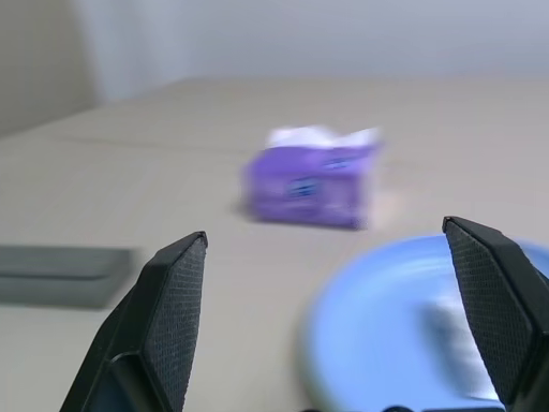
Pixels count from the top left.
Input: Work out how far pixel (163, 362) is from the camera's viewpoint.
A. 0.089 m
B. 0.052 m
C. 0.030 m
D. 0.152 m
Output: A. 0.089 m
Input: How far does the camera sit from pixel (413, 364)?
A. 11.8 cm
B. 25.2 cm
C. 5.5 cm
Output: B. 25.2 cm
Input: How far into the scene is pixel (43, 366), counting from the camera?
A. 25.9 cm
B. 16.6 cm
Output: A. 25.9 cm
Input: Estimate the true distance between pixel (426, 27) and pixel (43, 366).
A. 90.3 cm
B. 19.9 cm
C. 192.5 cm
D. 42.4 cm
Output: A. 90.3 cm
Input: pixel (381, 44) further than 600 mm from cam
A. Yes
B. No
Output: A. Yes
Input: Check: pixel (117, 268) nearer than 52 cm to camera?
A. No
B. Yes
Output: B. Yes
